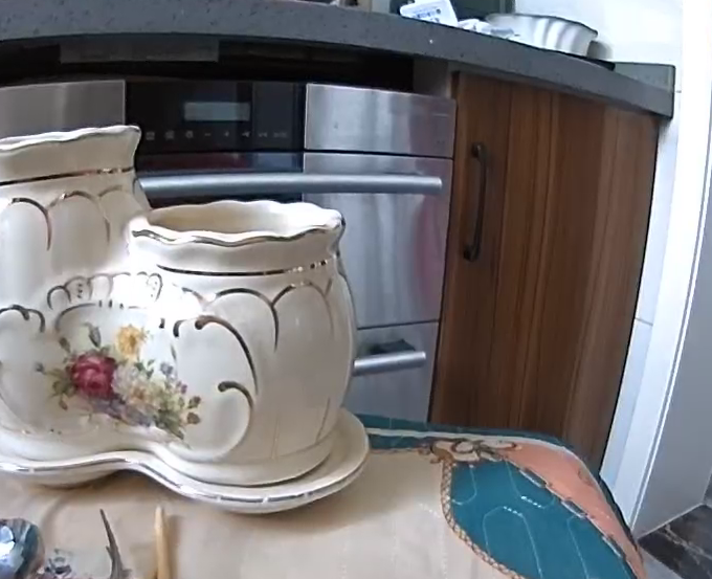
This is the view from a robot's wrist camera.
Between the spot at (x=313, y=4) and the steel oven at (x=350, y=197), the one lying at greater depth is the steel oven at (x=350, y=197).
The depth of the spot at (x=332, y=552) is 229 millimetres.
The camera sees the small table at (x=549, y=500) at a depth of 273 millimetres.
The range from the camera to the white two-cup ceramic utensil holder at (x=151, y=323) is 221 millimetres.
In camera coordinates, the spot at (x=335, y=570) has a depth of 219 millimetres.
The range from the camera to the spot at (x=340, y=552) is 230 millimetres.
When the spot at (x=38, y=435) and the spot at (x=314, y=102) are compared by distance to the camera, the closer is the spot at (x=38, y=435).
